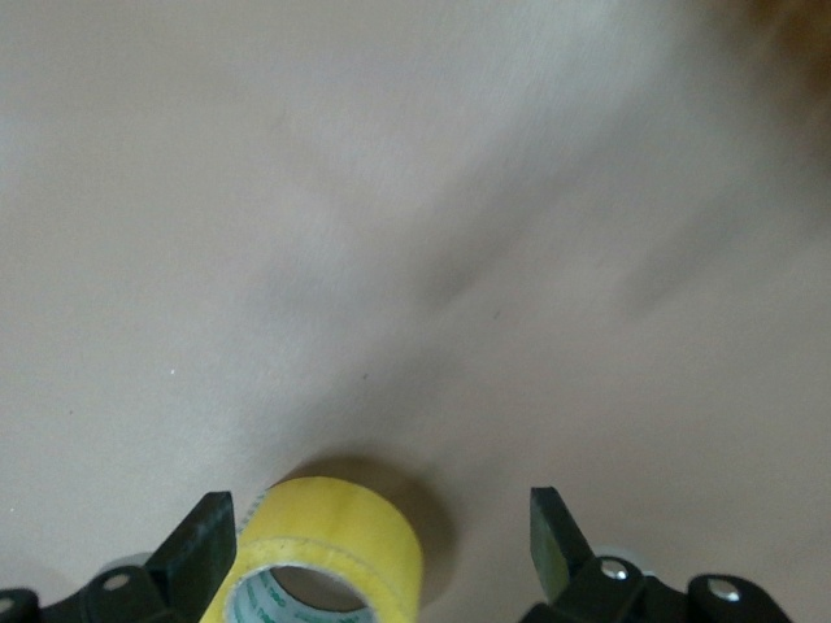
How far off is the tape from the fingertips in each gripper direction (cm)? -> 2.9 to the left, then 4.2 down, then 5.5 forward
